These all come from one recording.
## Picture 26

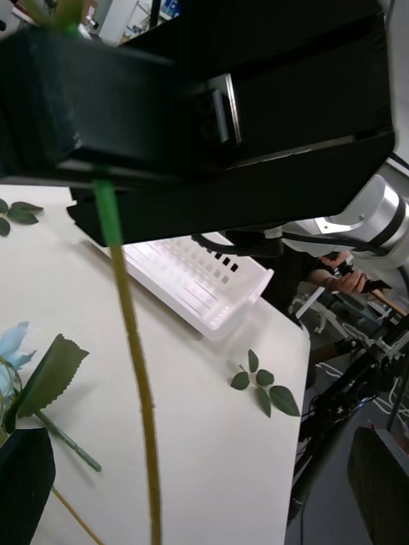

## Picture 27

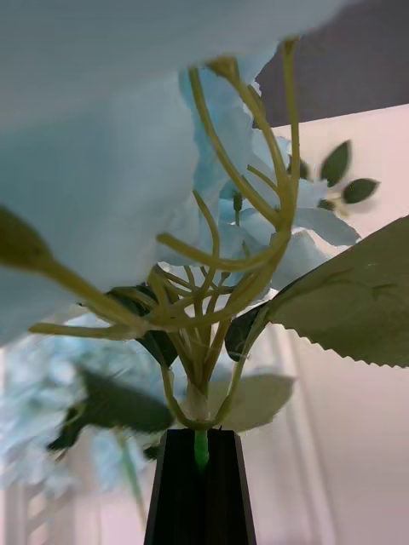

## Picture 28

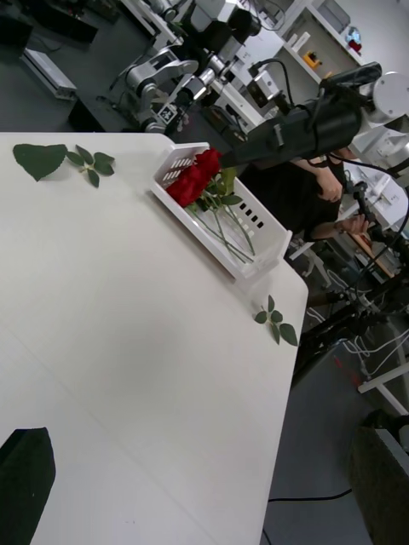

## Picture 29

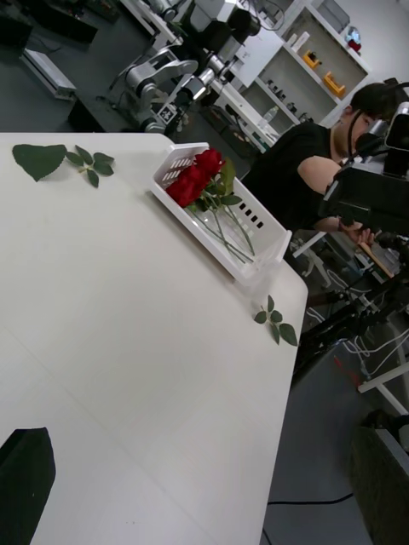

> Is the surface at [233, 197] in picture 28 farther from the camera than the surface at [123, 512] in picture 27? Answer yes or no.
yes
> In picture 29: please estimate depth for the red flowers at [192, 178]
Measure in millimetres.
827 mm
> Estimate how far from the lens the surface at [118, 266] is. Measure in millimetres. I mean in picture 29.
569 mm
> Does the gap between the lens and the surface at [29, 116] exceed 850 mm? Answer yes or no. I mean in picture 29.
yes
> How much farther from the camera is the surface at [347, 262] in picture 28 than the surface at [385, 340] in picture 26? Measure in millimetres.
3167 mm
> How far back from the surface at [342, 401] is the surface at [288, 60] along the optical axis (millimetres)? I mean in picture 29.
2212 mm
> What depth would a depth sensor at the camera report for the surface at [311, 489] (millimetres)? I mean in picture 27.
346 mm
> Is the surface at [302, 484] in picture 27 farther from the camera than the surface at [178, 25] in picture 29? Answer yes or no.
no
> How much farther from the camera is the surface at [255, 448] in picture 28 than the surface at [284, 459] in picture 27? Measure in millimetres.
164 mm
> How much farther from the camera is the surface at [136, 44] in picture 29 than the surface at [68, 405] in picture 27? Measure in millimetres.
4575 mm
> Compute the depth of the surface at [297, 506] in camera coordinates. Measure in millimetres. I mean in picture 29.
1546 mm
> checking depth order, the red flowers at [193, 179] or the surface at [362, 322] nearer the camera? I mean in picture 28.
the red flowers at [193, 179]
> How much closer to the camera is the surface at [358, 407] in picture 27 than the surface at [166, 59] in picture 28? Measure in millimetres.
1668 mm
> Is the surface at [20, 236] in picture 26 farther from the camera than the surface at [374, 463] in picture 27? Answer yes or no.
yes
